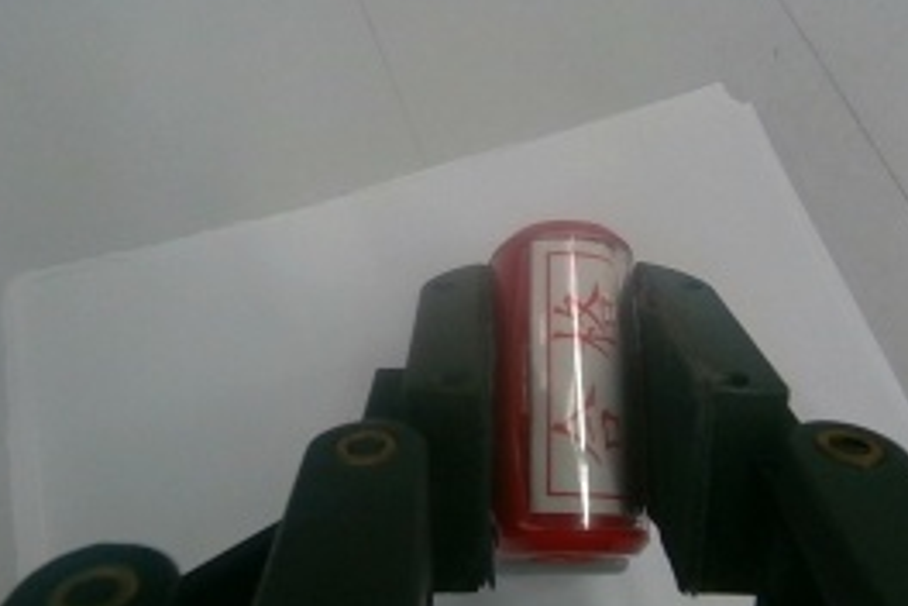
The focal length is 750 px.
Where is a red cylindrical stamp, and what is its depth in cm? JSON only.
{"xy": [569, 521], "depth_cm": 8.9}
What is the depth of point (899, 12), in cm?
17.2
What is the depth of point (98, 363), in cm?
13.5
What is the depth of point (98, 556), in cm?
6.1
